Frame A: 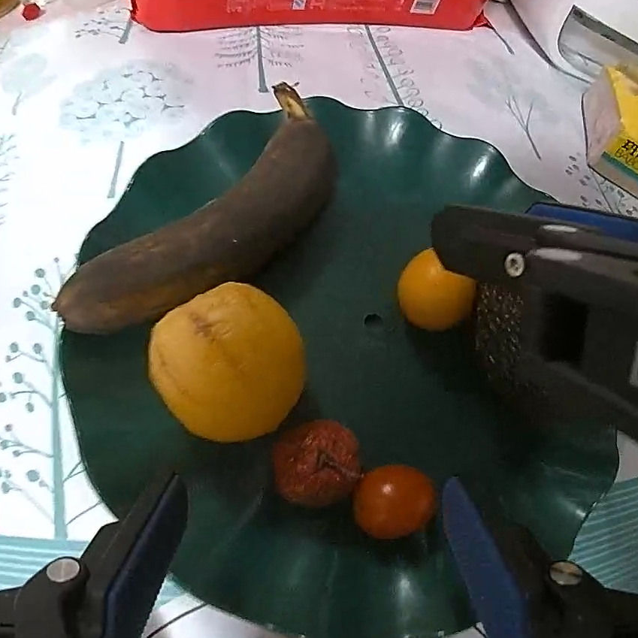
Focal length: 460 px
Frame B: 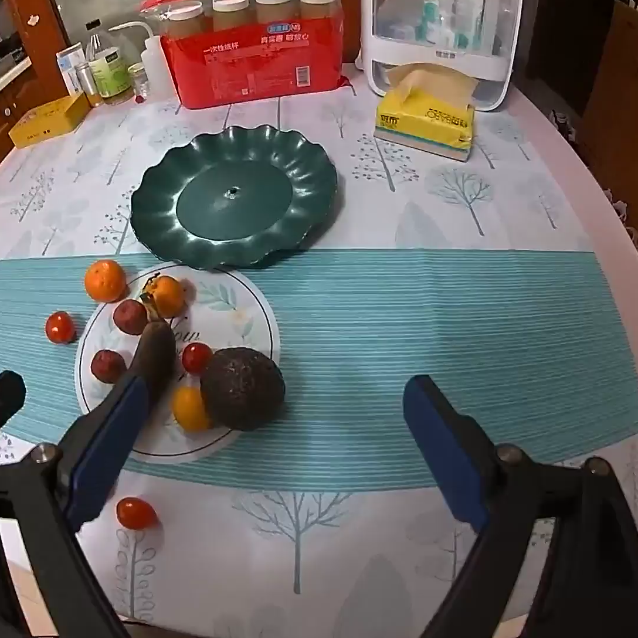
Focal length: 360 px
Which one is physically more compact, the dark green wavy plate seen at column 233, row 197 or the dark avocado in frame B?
the dark avocado
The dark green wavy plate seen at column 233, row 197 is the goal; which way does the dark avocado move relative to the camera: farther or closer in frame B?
farther
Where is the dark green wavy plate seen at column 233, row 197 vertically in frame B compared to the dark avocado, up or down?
up
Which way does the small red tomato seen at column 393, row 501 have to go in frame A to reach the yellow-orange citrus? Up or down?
up
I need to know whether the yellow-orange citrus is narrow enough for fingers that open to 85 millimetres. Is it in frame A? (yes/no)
yes
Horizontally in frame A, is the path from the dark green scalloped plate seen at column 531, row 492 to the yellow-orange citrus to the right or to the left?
left
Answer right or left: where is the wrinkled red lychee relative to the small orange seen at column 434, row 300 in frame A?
left
